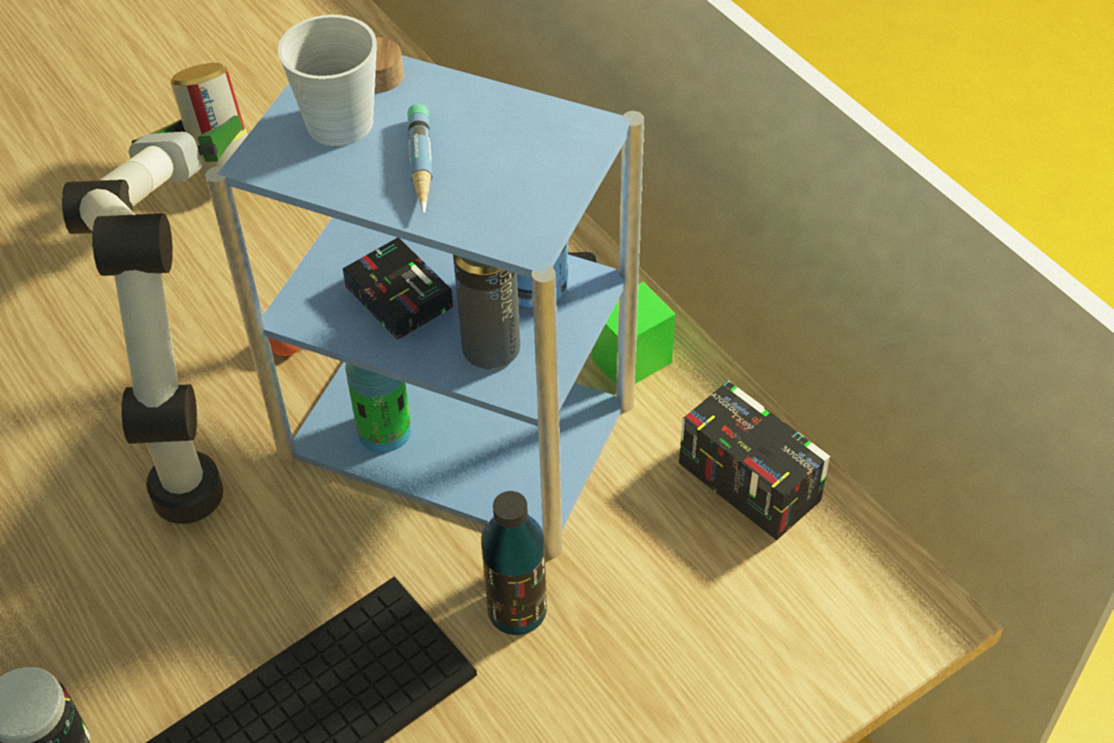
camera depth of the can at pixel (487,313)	1.37 meters
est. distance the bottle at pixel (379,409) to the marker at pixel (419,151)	0.34 meters
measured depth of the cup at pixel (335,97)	1.28 meters
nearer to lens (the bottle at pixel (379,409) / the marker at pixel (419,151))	the marker
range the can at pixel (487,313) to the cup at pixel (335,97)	0.22 meters
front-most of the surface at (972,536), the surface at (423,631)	the surface at (423,631)
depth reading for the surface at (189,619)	1.51 meters
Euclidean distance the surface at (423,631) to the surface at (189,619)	0.23 meters
